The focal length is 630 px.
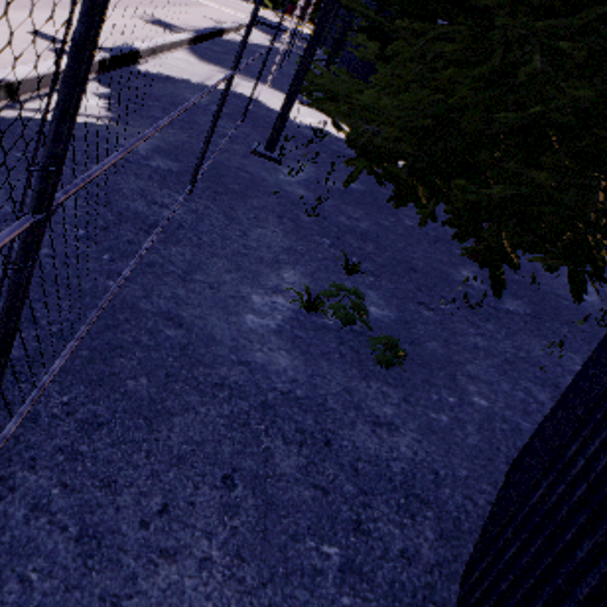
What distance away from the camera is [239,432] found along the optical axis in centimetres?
399

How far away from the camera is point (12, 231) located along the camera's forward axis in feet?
6.00

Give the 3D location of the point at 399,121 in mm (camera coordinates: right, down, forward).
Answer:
(1136, -2288, 8019)

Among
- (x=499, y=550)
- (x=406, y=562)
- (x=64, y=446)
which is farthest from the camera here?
(x=406, y=562)

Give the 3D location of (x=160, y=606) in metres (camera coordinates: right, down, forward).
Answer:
(-0.63, 1.28, 2.78)

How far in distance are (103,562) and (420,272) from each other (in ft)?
19.6

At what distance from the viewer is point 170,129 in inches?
400

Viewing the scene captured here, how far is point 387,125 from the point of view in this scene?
7635 mm

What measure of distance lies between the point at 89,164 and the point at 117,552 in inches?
195

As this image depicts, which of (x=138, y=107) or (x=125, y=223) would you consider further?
(x=138, y=107)

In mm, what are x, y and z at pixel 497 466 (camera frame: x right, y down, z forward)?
(1309, 1118, 5020)

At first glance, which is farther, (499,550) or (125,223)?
(125,223)

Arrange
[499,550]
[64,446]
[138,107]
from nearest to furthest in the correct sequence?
[64,446] → [499,550] → [138,107]

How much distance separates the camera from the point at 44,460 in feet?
10.1

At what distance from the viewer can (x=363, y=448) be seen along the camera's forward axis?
175 inches

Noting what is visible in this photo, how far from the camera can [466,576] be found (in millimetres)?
3763

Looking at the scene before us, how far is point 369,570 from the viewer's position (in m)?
3.55

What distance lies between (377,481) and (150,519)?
160 centimetres

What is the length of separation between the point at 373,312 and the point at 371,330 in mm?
637

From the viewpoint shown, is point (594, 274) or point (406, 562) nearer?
point (406, 562)

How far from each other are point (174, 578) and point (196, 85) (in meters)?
12.6

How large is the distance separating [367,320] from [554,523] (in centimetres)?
337

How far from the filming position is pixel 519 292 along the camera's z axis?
29.7 feet
